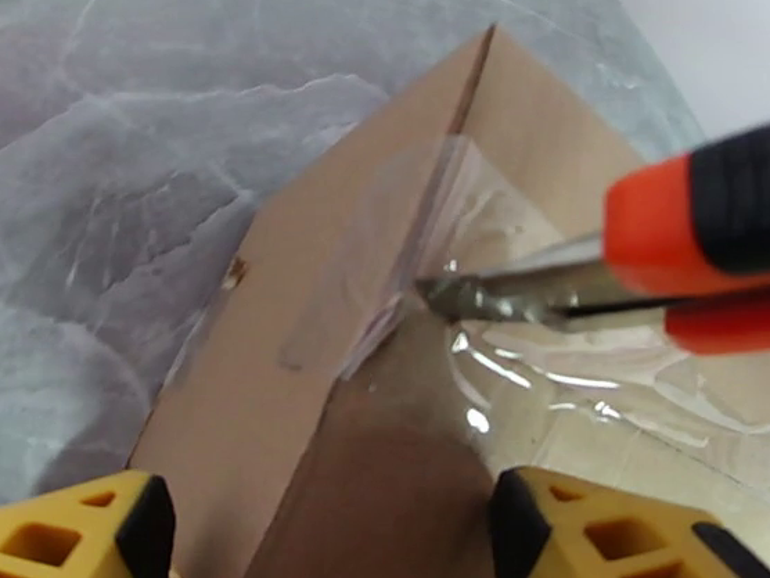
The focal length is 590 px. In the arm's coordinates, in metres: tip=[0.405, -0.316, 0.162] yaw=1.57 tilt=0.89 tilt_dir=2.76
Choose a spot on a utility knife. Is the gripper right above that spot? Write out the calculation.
Utility knife: at (751, 234)
Spot straight below the gripper: (351, 497)
Offset right in the image ≈ 0.003 m
Offset up in the image ≈ 0.028 m
Image right, in the arm's axes = (cos(yaw), sin(yaw)) = (cos(1.57), sin(1.57)) = (0.001, 1.000)
Image up, in the arm's axes = (-sin(yaw), cos(yaw)) = (-1.000, 0.001)
Move = offset right × image right + offset up × image up = 0.003 × (0.001, 1.000) + 0.028 × (-1.000, 0.001) = (-0.028, 0.003) m
Goal = tip + move = (0.405, -0.316) + (-0.028, 0.003) = (0.377, -0.313) m
Distance to move = √((-0.028)² + 0.003²) = 0.028 m
Lined up (within 0.02 m)? 0.028 ≥ 0.02, so no
